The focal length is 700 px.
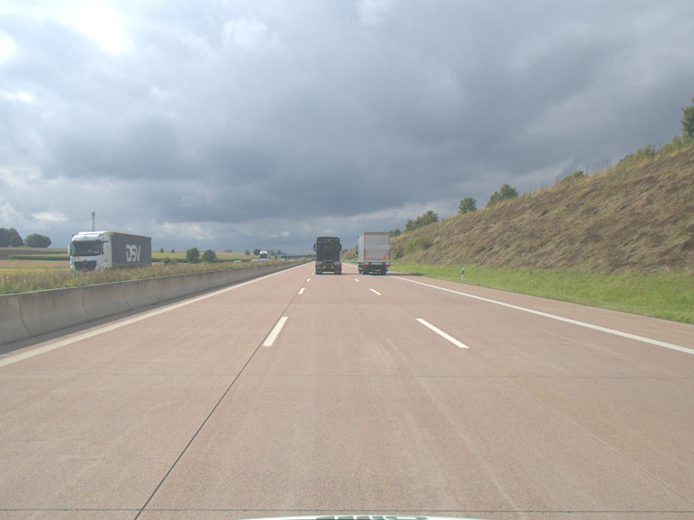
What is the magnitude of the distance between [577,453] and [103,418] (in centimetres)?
423

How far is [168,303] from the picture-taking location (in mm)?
23493

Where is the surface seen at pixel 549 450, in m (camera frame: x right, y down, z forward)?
(1.65, 1.48, 5.74)

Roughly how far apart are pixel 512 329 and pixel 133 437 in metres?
11.0

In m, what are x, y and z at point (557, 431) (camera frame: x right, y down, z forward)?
(1.87, 1.46, 6.28)

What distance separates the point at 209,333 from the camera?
14.3 metres

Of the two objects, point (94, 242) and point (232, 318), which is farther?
point (94, 242)

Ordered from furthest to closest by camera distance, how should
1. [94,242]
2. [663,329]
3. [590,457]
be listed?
[94,242]
[663,329]
[590,457]

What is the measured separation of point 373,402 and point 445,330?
7654 millimetres

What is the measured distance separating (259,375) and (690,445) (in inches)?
203

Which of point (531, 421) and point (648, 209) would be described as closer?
point (531, 421)

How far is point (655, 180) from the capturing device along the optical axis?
157ft

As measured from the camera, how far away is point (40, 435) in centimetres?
595

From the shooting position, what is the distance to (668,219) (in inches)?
1455

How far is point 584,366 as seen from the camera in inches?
401

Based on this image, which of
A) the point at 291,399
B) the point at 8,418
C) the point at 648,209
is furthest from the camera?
the point at 648,209

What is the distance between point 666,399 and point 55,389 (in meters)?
6.91

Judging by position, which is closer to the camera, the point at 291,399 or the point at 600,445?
the point at 600,445

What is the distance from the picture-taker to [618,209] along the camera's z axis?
156 ft

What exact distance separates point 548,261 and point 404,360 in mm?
38515

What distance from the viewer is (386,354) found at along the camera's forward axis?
11264 mm

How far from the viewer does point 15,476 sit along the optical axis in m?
4.87

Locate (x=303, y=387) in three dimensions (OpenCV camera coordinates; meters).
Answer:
(-0.51, 1.45, 8.34)
